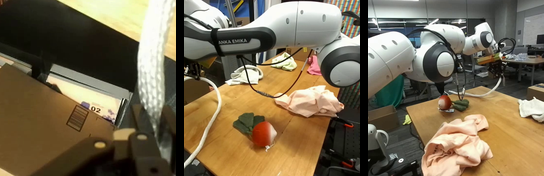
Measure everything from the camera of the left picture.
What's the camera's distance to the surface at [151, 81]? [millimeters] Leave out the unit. 154
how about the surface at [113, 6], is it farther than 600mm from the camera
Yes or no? no
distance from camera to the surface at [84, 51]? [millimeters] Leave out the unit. 852
